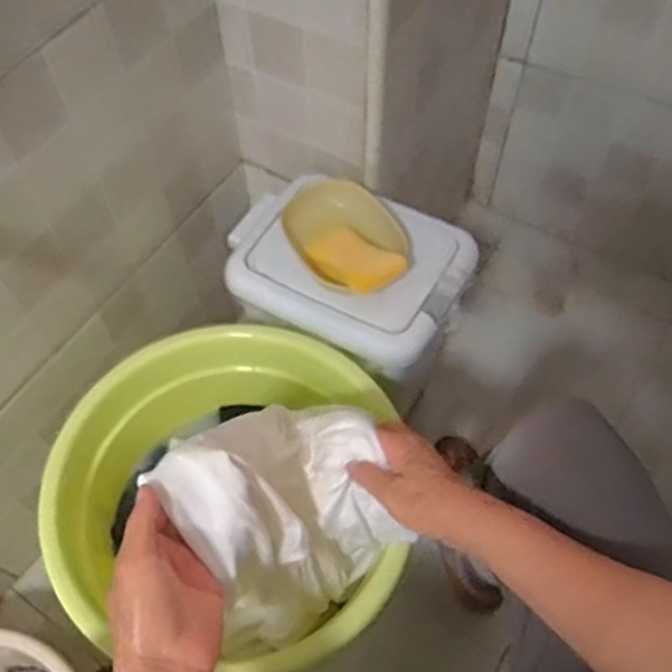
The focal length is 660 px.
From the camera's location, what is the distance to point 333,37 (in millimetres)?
676

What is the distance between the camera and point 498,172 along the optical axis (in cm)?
116.2

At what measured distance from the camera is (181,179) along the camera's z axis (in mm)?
802

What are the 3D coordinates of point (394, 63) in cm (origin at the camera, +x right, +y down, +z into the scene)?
(5.7, -27.7, 69.7)

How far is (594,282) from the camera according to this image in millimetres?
1175

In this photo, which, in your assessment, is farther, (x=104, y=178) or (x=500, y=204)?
(x=500, y=204)

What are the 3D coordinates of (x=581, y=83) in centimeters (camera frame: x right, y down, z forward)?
(34.7, -35.9, 100.3)

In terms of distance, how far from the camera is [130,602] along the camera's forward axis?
36.3 centimetres

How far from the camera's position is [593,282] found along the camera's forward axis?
117.6 cm

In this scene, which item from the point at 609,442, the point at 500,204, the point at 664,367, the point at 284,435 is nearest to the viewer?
the point at 609,442

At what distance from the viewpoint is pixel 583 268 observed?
1.171 m

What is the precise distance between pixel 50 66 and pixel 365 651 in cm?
74.3

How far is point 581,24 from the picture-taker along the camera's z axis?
94.7 centimetres

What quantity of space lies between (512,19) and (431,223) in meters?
0.406

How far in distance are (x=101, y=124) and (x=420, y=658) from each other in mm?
720

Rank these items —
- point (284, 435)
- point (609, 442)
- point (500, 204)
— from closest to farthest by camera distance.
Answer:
point (609, 442)
point (284, 435)
point (500, 204)

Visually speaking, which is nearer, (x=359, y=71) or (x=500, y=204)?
(x=359, y=71)

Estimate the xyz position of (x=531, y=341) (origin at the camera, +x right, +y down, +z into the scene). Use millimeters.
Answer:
(314, 12, 1105)

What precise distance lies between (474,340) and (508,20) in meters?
0.472

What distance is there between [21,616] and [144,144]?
623 millimetres

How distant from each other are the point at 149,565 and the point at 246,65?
1.948 feet

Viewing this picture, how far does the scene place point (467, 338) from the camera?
3.685ft

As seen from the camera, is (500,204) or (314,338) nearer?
(314,338)
